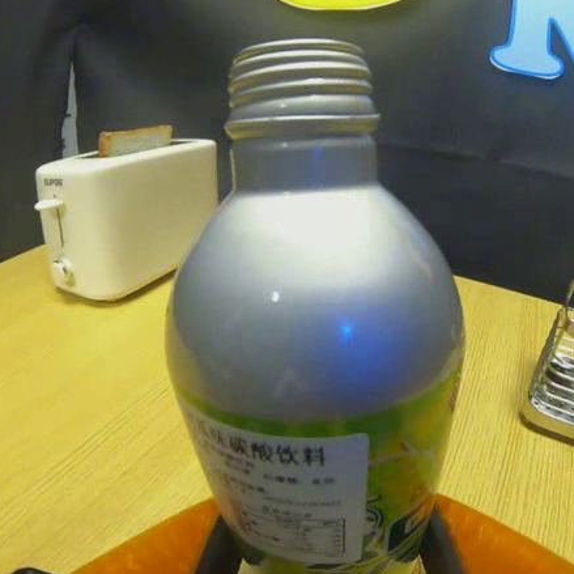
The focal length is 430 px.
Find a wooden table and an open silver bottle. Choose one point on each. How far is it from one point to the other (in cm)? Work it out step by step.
Wooden table: at (13, 421), depth ≈ 25.5 cm
Open silver bottle: at (315, 303), depth ≈ 6.7 cm
Difference across the image ≈ 25.9 cm
Depth difference = 25.5 − 6.7 = 18.8 cm
Distance = √(difference across the image² + depth difference²) = √(25.9² + 18.8²) = 32.0 cm
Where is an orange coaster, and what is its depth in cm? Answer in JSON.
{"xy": [149, 558], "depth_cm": 9.3}
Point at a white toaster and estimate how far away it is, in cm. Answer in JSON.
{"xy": [126, 220], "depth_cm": 37.3}
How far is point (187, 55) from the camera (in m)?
0.591
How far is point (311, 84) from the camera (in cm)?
6.4
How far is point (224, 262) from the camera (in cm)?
7.1
